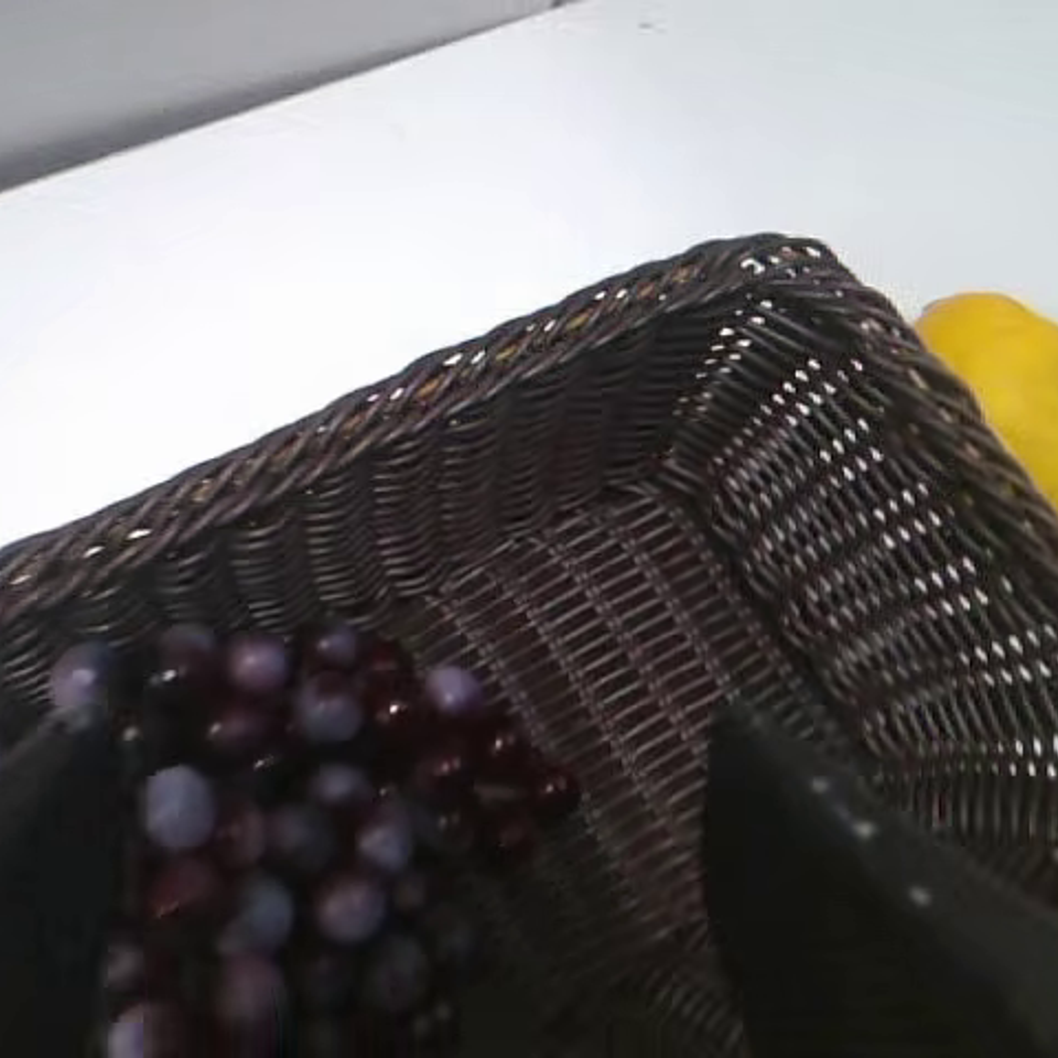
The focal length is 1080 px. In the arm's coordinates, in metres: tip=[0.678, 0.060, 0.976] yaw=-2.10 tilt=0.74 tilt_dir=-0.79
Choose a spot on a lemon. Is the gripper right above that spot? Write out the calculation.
Lemon: pixel (1030, 373)
Going straight down, the gripper lands at: (228, 841)
Gap right in the image ≈ 0.252 m
Gap up in the image ≈ 0.151 m
Image right, in the arm's axes = (cos(yaw), sin(yaw)) = (cos(-2.10), sin(-2.10)) = (-0.505, -0.863)
Image up, in the arm's axes = (-sin(yaw), cos(yaw)) = (0.863, -0.505)
Move = gap right · image right + gap up · image up = 0.252 · (-0.505, -0.863) + 0.151 · (0.863, -0.505) = (0.003, -0.294) m
Goal = tip + move = (0.678, 0.060) + (0.003, -0.294) = (0.681, -0.234) m
Distance to move = √(0.003² + (-0.294)²) = 0.294 m
Lined up (within 0.02 m)? 0.294 ≥ 0.02, so no
